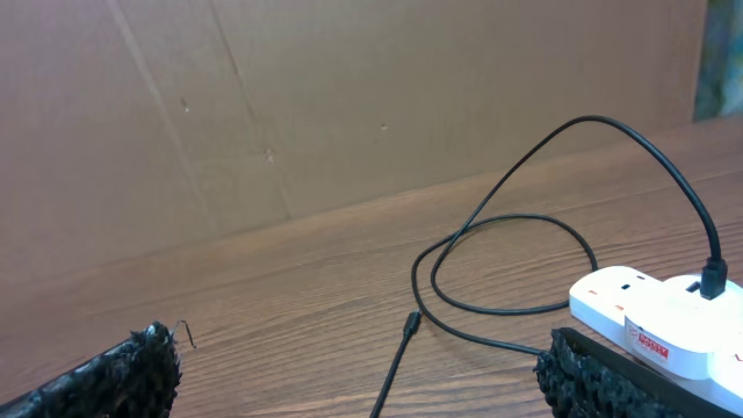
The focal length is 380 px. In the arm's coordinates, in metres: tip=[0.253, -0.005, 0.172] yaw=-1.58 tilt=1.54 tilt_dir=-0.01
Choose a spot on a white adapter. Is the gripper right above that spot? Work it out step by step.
White adapter: at (675, 329)
Spot straight below the gripper: below the image
Gap right in the image ≈ 0.154 m
Gap up in the image ≈ 0.098 m
Image right, in the arm's axes = (cos(yaw), sin(yaw)) = (cos(-1.58), sin(-1.58)) = (-0.009, -1.000)
Image up, in the arm's axes = (-sin(yaw), cos(yaw)) = (1.000, -0.009)
Move = gap right · image right + gap up · image up = 0.154 · (-0.009, -1.000) + 0.098 · (1.000, -0.009) = (0.097, -0.155) m
New position = tip + move = (0.253, -0.005) + (0.097, -0.155) = (0.350, -0.160) m
Length of the move = √(0.097² + (-0.155)²) = 0.183 m
Lined up (within 0.02 m)? 0.183 ≥ 0.02, so no
